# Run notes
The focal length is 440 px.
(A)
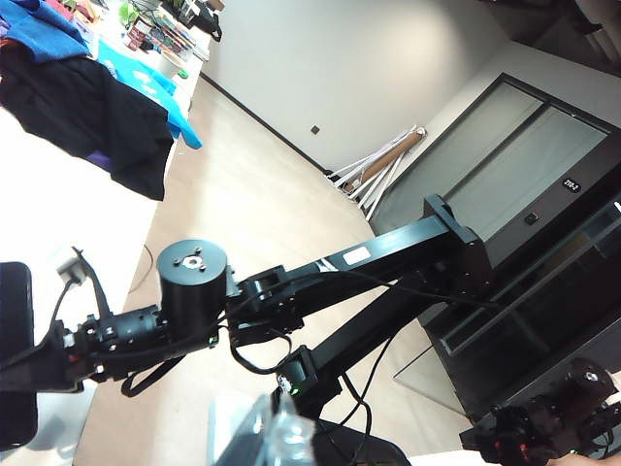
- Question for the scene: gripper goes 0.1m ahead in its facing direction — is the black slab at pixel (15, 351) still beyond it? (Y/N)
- Y
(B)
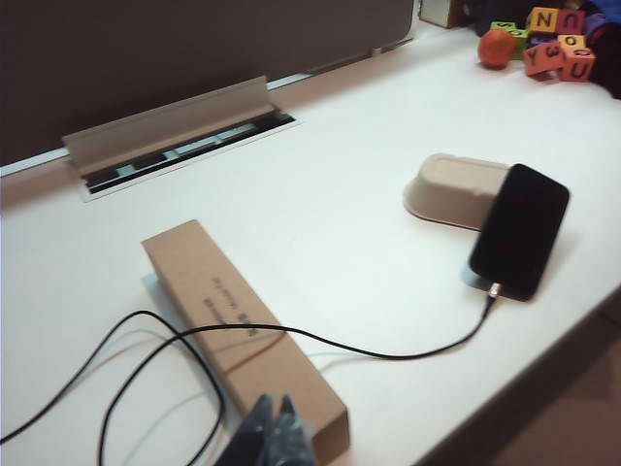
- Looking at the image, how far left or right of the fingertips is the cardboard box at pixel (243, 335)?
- Left by 0.061m
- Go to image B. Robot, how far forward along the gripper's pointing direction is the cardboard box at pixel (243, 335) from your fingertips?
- Roughly 0.237m
